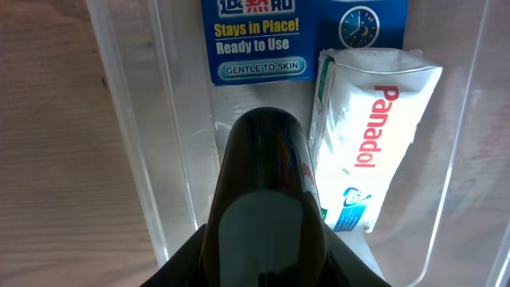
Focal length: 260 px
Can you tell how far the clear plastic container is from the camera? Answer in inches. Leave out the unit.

8.3

